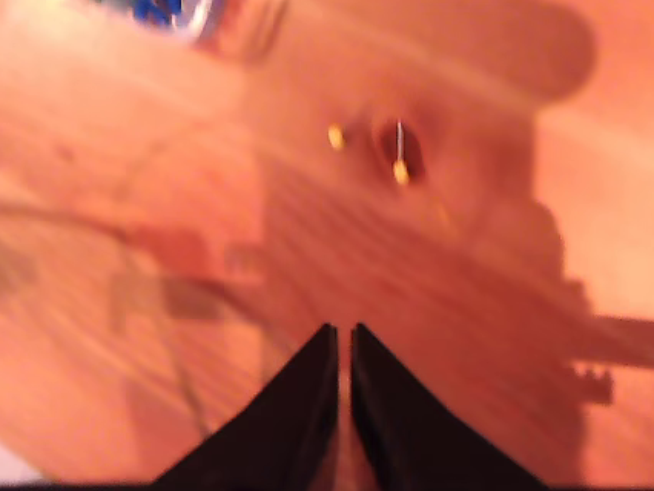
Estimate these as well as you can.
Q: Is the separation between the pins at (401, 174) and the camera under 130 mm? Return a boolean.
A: False
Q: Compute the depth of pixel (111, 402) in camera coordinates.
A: ~232 mm
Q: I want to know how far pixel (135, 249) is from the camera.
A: ~222 mm
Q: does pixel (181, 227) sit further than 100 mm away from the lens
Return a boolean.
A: True
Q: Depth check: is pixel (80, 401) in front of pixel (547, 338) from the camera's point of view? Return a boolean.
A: False
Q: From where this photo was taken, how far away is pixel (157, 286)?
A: ~221 mm
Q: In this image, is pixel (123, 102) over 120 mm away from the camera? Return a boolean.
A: True
